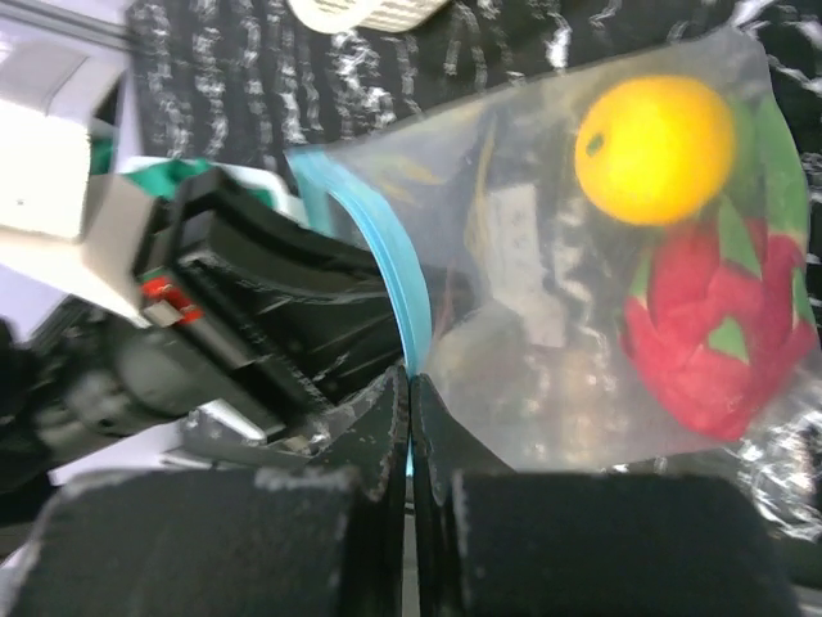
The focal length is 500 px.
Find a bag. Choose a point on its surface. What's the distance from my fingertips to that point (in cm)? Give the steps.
Where the fingertips would meet: at (410, 379), depth: about 14.9 cm
Bag: at (658, 251), depth: about 29.5 cm
Forward = object depth - fingertip depth = 29.5 - 14.9 = 14.6 cm
Right of the fingertips: about 14.4 cm
Down from the fingertips: about -5.6 cm
Total distance = sqrt(forward^2 + right^2 + down^2) = sqrt(14.6^2 + 14.4^2 + (-5.6)^2) = 21.3 cm
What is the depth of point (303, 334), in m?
0.20
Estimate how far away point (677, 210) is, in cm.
26.6
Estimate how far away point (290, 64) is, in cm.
57.5
